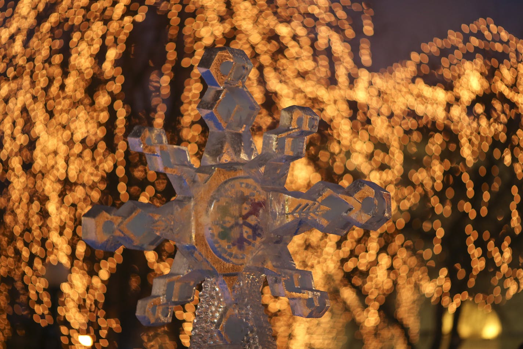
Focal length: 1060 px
Operator: Planning a pinch grasp on the snowflake arm seen at x=227, y=108: how wide is it?
A: 0.18 m
B: 0.09 m
Robot: A
Operator: Ignoring perspective, which is bigger, the snowflake arm seen at x=227, y=108 or the snowflake center medallion seen at x=235, y=219?
A: the snowflake center medallion
B: the snowflake arm
Robot: B
